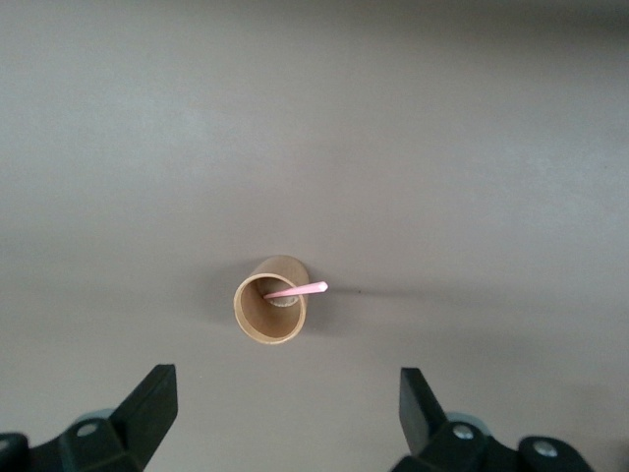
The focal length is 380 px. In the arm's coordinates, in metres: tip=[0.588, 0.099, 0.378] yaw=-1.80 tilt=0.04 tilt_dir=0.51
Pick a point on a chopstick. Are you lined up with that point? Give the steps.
Chopstick: pixel (295, 292)
Spot straight below the gripper: (313, 256)
Error right in the picture ≈ -0.016 m
Error up in the picture ≈ -0.019 m
Picture right, in the arm's axes = (cos(yaw), sin(yaw)) = (cos(-1.80), sin(-1.80)) = (-0.227, -0.974)
Picture up, in the arm's axes = (-sin(yaw), cos(yaw)) = (0.974, -0.227)
Move = error right × picture right + error up × picture up = -0.016 × (-0.227, -0.974) + (-0.019) × (0.974, -0.227) = (-0.015, 0.020) m
Target = tip + move = (0.588, 0.099) + (-0.015, 0.020) = (0.573, 0.119) m
Length of the move = √((-0.015)² + 0.020²) = 0.025 m
Lined up (within 0.02 m)? 0.025 ≥ 0.02, so no
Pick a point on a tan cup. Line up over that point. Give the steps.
Tan cup: pixel (270, 313)
Spot straight below the gripper: (313, 256)
Error right in the picture ≈ -0.058 m
Error up in the picture ≈ -0.070 m
Picture right, in the arm's axes = (cos(yaw), sin(yaw)) = (cos(-1.80), sin(-1.80)) = (-0.227, -0.974)
Picture up, in the arm's axes = (-sin(yaw), cos(yaw)) = (0.974, -0.227)
Move = error right × picture right + error up × picture up = -0.058 × (-0.227, -0.974) + (-0.070) × (0.974, -0.227) = (-0.055, 0.072) m
Target = tip + move = (0.588, 0.099) + (-0.055, 0.072) = (0.533, 0.171) m
Length of the move = √((-0.055)² + 0.072²) = 0.091 m
Lined up before the move (within 0.02 m)? 0.091 ≥ 0.02, so no
